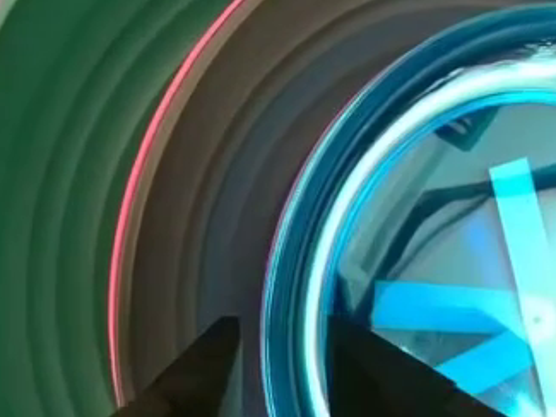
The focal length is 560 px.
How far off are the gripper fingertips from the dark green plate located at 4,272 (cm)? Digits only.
6.1
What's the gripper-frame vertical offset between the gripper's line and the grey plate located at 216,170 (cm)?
up by 2.8
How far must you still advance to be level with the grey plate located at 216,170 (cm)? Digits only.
2.4
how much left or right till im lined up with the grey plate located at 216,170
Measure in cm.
left by 1.3
